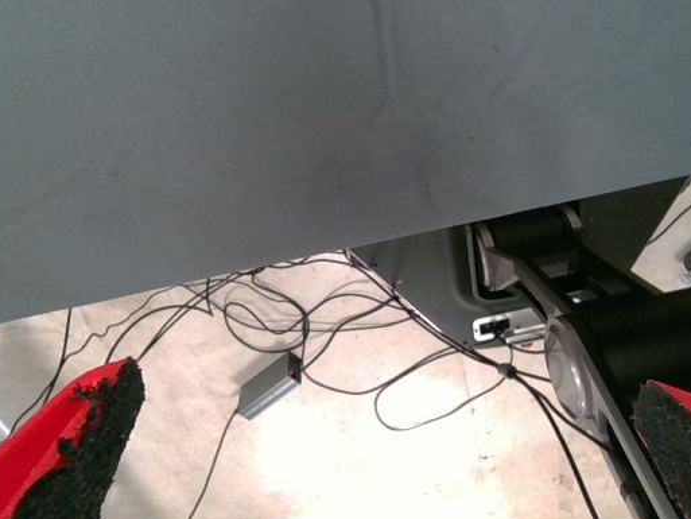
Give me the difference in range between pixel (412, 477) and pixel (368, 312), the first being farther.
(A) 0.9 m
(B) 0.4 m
B
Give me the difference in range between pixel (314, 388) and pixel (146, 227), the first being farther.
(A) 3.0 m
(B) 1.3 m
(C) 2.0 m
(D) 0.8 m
B
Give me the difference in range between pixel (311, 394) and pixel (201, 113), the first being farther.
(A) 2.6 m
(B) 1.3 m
B
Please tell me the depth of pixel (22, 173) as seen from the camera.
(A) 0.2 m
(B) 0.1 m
A
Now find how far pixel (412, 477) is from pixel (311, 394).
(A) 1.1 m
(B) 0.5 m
B
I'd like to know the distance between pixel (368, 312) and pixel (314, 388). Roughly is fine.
0.3 m
